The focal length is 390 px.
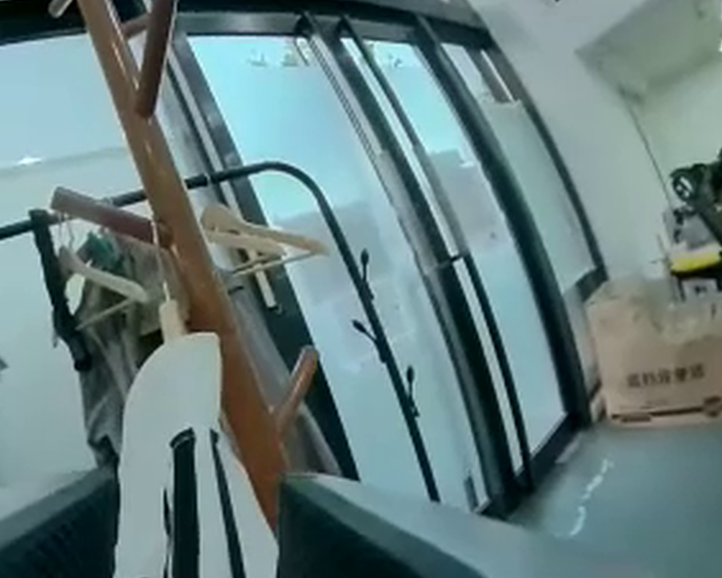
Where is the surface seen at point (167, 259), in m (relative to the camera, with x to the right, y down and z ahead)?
(-0.137, -0.021, 0.254)

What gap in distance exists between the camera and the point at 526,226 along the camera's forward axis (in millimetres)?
2218

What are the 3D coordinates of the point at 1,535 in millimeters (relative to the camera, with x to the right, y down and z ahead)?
(-59, 48, 42)

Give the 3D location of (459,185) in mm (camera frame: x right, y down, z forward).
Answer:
(498, -497, 1988)

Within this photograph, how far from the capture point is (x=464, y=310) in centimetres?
171.4

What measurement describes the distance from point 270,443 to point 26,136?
1.200 metres

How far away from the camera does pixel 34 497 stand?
57 mm

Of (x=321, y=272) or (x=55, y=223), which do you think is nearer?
(x=55, y=223)

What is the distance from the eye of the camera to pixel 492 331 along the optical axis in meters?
1.776

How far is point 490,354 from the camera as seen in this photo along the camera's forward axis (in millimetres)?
1765

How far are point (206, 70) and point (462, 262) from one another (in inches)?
51.23

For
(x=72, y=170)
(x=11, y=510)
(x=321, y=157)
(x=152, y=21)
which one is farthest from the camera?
(x=321, y=157)

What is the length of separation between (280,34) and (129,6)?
2.266ft

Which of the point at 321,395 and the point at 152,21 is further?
the point at 321,395

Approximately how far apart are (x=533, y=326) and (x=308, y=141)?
1.502m

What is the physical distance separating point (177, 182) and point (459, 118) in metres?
2.269

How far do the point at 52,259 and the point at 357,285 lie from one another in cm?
63.3

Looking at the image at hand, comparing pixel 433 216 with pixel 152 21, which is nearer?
pixel 152 21

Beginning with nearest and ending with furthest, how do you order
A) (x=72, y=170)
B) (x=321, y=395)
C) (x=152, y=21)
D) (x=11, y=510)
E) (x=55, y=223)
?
1. (x=11, y=510)
2. (x=152, y=21)
3. (x=55, y=223)
4. (x=72, y=170)
5. (x=321, y=395)

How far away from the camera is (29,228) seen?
1.629 ft

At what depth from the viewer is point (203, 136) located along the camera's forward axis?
1.073 metres

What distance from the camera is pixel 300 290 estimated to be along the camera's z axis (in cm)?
126.1

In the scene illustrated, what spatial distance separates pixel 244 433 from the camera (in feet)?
0.863
